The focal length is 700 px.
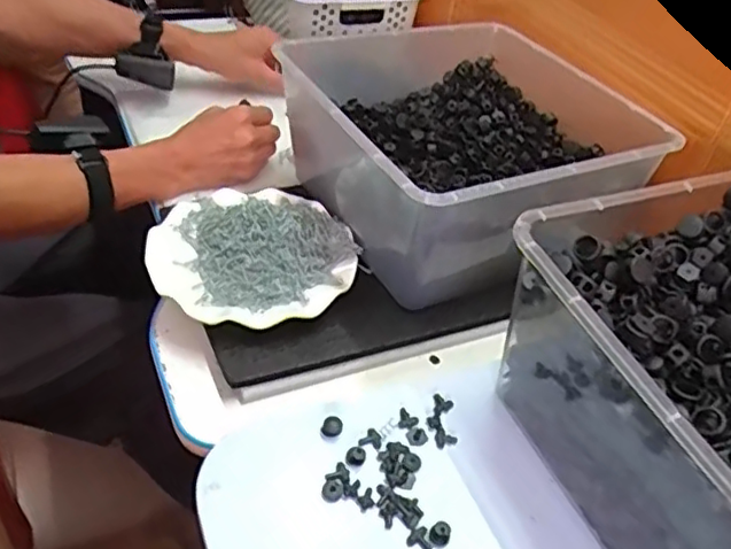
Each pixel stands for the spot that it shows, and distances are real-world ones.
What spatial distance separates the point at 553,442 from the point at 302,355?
0.218m

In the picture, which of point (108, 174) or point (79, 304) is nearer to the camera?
point (108, 174)

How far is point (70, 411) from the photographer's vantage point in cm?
82.5

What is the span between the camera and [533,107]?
792 mm

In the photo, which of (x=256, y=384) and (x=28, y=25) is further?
(x=28, y=25)

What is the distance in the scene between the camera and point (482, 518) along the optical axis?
430 mm

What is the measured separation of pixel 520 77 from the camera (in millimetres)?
806

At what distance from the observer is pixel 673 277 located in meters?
0.460

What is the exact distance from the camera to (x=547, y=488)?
0.451 meters

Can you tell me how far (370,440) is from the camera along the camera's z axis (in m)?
0.457

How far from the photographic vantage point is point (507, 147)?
0.764 meters

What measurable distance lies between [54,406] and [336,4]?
620 mm

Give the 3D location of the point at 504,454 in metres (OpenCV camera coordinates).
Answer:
(0.092, 0.119, 0.466)

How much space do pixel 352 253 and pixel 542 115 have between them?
27.9cm

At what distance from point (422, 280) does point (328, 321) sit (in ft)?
0.298

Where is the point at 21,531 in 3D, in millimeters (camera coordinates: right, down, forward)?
(-535, 398, 1091)

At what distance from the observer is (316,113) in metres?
0.722

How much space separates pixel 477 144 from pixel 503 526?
451 millimetres

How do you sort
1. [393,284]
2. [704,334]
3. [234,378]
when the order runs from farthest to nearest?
[393,284] → [234,378] → [704,334]

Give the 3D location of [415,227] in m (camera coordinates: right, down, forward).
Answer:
(0.040, -0.037, 0.562)

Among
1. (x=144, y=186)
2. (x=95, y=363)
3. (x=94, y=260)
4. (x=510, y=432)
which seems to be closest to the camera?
(x=510, y=432)

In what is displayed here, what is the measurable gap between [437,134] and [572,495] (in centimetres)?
44.5

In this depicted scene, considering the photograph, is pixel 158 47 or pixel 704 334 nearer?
pixel 704 334
